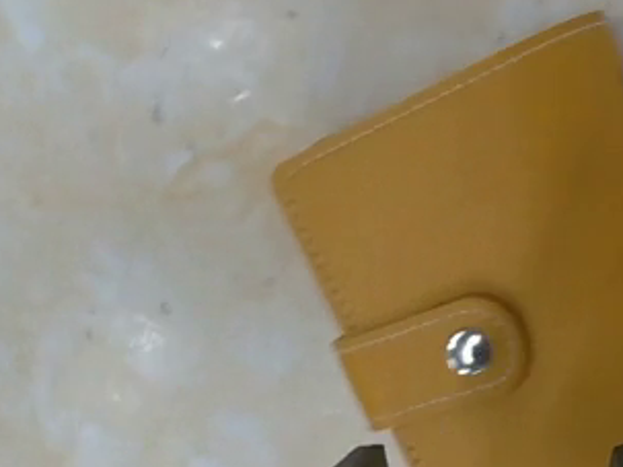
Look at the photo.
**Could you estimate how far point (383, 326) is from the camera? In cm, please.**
19 centimetres.

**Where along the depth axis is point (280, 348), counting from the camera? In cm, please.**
22 centimetres.

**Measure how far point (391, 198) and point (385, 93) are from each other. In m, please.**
0.03 metres.

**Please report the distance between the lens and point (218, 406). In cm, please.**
23 centimetres.

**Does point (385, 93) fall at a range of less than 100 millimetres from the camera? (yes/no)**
No.

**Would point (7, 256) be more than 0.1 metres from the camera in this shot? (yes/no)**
Yes.

